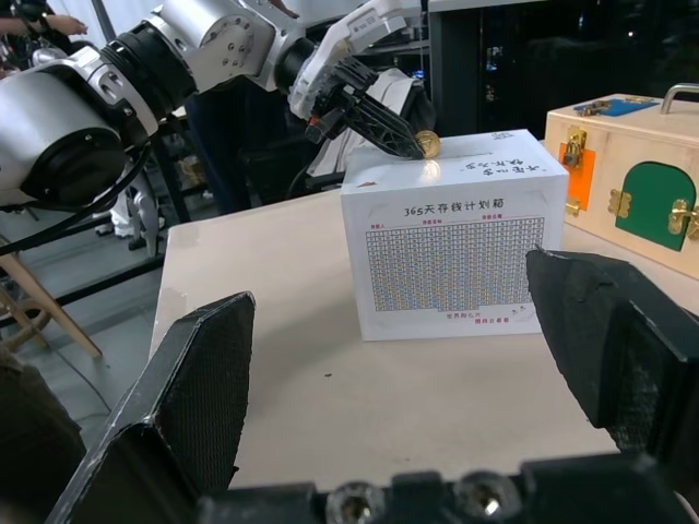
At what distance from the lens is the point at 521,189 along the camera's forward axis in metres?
0.297

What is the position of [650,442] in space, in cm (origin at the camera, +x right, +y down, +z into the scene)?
(4.6, 2.7, 6.4)

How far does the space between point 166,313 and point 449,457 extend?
0.969 ft

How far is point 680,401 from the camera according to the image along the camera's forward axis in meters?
0.058

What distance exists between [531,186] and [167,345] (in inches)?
11.02

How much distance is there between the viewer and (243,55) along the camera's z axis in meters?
0.343

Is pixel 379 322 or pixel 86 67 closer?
pixel 86 67

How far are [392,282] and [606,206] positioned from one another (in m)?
0.247

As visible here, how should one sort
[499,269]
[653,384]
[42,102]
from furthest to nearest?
1. [499,269]
2. [42,102]
3. [653,384]

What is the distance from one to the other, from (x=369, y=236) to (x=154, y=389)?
277 millimetres

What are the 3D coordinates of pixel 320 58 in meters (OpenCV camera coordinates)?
(-0.018, -0.154, 0.328)

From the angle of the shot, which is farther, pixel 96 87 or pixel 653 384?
pixel 96 87

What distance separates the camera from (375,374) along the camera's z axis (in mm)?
339

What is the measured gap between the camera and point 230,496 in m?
0.051

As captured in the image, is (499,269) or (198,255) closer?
(499,269)

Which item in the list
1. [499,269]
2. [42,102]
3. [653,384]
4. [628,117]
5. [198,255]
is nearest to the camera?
[653,384]

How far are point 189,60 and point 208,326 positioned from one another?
0.296m

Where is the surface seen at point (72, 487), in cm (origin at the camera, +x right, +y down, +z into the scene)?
(-3.4, 2.8, 5.3)

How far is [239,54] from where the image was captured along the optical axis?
13.33 inches

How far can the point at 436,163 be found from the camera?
1.119 feet

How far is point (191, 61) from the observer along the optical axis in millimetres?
314

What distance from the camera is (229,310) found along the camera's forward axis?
0.292 ft

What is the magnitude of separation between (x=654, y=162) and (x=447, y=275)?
21.8 centimetres
